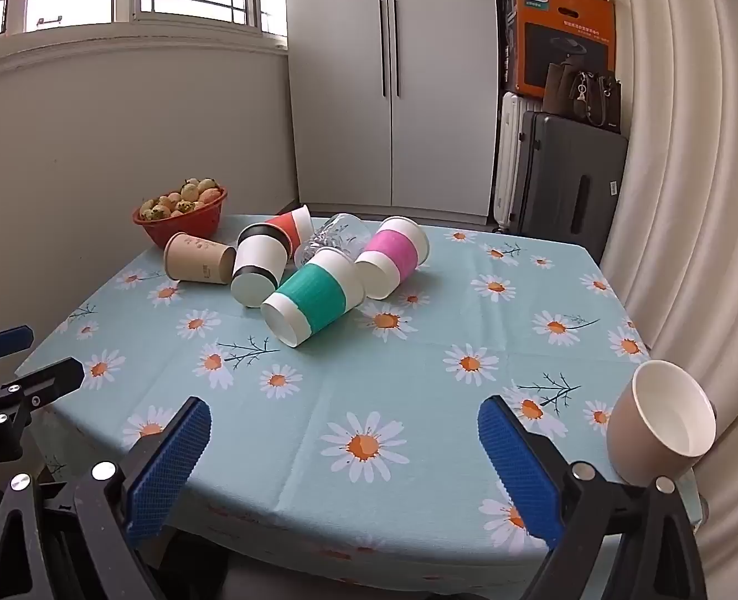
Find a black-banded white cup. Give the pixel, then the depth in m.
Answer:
[259, 267], 0.364 m

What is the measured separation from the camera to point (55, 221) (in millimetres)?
491

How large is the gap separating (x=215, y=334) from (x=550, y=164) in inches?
44.52

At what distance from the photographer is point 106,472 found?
55 millimetres

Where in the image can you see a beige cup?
(662, 428)

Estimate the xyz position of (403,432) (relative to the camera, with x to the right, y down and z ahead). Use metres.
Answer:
(0.029, 0.104, 0.254)

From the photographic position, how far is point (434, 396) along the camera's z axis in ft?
0.933

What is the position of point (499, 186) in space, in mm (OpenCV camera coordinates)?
(631, -543, 1489)

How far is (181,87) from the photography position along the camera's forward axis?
31.38 inches

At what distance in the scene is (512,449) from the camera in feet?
0.271

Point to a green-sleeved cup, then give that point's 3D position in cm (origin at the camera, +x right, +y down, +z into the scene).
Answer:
(316, 298), at (-5.0, -0.2, 31.9)

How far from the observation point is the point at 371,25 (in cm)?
119.7

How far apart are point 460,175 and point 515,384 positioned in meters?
1.475

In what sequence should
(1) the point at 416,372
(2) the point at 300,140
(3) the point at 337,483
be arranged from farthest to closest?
(2) the point at 300,140
(1) the point at 416,372
(3) the point at 337,483

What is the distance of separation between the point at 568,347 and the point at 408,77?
1.470 m

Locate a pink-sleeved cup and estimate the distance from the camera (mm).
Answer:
(393, 256), 383 mm

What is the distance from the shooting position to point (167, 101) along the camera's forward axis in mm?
756

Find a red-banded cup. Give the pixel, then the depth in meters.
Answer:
(291, 226), 0.449 meters

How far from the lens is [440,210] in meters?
1.682

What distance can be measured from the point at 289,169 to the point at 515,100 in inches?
46.37

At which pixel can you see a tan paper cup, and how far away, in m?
(201, 265), 0.402 m

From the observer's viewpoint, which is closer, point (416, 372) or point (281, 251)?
point (416, 372)
